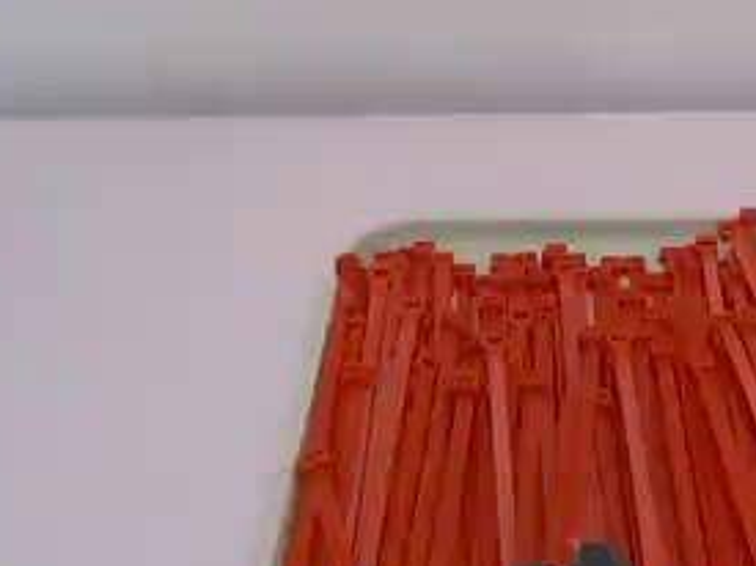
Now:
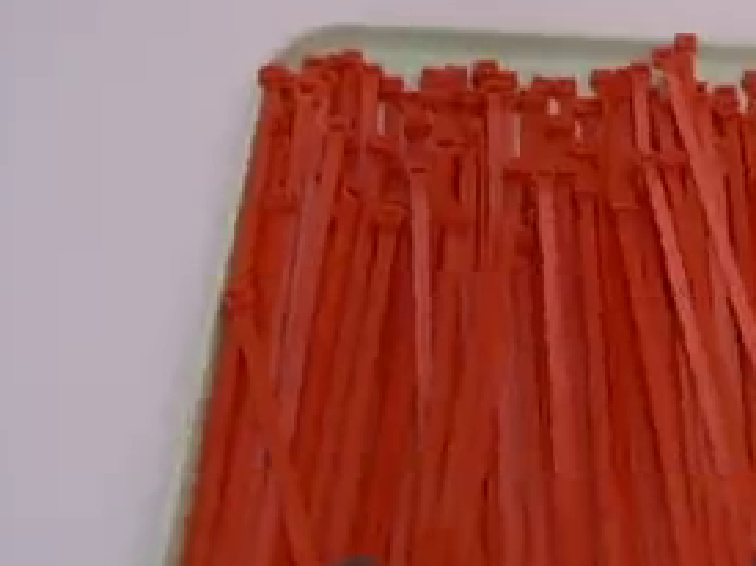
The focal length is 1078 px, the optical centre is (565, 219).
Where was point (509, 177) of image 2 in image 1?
[585, 344]
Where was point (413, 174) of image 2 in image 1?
[489, 344]
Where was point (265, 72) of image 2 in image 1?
[340, 262]
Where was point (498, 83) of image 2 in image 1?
[568, 263]
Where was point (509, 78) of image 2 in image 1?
[579, 258]
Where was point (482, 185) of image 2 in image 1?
[558, 352]
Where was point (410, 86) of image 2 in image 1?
[481, 271]
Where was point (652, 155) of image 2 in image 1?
[728, 316]
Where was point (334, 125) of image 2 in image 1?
[408, 304]
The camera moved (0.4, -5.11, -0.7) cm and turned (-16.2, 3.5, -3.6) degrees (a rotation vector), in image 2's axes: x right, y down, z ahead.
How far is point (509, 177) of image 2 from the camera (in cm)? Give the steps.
Match in image 1: (585, 344)
Lens distortion: small
Corrected for the turn = (585, 344) rotated by (16.2, -3.5, 3.6) degrees = (520, 36)
Parallax in y = 36 - 177 = -141 px
Pixels from centre = 36 - 219 = -183 px
Depth = (focal length · move down - pixels from centre · move ahead) / parallax = (1078 · (-5.11) - (-183) · (-0.7)) / (-141) = (-5508.58 - 128.1) / (-141) = -5636.68 / (-141) = 40.0 cm
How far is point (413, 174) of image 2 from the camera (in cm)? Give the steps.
Match in image 1: (489, 344)
Lens distortion: small
Corrected for the turn = (489, 344) rotated by (16.2, -3.5, 3.6) degrees = (423, 30)
Parallax in y = 30 - 174 = -144 px
Pixels from centre = 30 - 219 = -189 px
Depth = (focal length · move down - pixels from centre · move ahead) / parallax = (1078 · (-5.11) - (-189) · (-0.7)) / (-144) = (-5508.58 - 132.3) / (-144) = -5640.88 / (-144) = 39.2 cm
